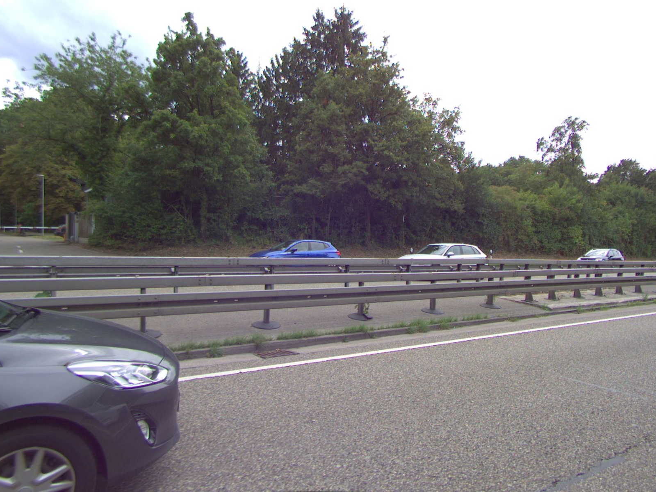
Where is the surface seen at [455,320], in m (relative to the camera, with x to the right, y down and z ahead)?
(2.60, 1.47, 8.27)

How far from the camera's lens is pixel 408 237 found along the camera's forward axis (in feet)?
108

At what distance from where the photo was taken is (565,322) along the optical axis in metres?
8.24

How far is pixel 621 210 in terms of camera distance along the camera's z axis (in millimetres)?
54944

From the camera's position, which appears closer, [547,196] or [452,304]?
[452,304]

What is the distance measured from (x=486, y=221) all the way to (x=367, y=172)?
1603 centimetres

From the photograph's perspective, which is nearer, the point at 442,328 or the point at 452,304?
the point at 442,328

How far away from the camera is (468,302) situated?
991 centimetres

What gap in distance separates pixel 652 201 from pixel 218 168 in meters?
58.6

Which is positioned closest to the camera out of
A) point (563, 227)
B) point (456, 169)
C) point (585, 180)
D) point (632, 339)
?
point (632, 339)

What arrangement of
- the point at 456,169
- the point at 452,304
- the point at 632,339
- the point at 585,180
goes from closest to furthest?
the point at 632,339 < the point at 452,304 < the point at 456,169 < the point at 585,180

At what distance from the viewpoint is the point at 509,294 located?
37.3ft

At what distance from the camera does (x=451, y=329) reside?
731 centimetres

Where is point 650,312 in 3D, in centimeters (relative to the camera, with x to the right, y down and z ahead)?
(807, 160, 1023)

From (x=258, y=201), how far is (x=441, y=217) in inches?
783

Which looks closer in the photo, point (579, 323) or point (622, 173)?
point (579, 323)

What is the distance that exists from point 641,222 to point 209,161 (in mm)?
57619

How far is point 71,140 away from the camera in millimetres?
25800

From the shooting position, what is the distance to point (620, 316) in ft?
31.0

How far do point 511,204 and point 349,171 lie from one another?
62.2 feet

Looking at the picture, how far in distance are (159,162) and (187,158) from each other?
2.38 meters

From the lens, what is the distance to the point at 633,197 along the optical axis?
181 ft

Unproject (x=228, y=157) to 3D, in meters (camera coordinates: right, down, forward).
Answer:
(-5.20, -4.46, 21.10)
